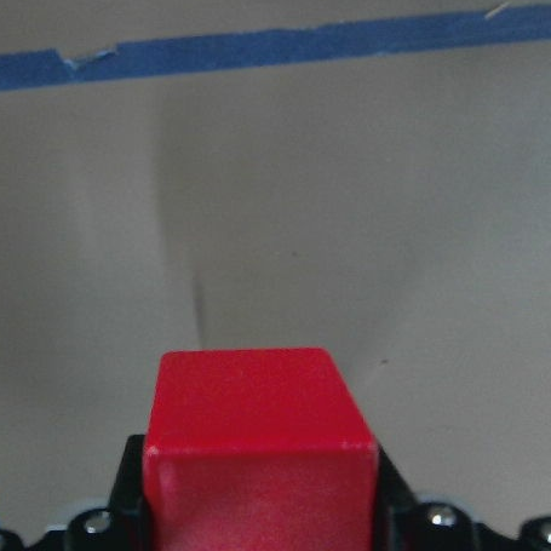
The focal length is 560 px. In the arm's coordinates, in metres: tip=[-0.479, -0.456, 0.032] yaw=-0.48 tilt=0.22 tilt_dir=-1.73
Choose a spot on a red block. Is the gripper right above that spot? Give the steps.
Red block: pixel (259, 454)
Where the gripper would land: (232, 385)
Error right in the image: about -0.003 m
Error up in the image: about 0.029 m, ignoring height (the point only appears below the landing spot because of the viewpoint)
Image right, in the arm's axes = (cos(yaw), sin(yaw)) = (cos(-0.48), sin(-0.48)) = (0.887, -0.462)
Image up, in the arm's axes = (-sin(yaw), cos(yaw)) = (0.462, 0.887)
Move = error right * image right + error up * image up = -0.003 * (0.887, -0.462) + 0.029 * (0.462, 0.887) = (0.011, 0.027) m
Goal = tip + move = (-0.479, -0.456) + (0.011, 0.027) = (-0.468, -0.429) m
Length of the move = sqrt(0.011^2 + 0.027^2) = 0.029 m
Lined up (within 0.02 m)? 0.029 >= 0.02, so no
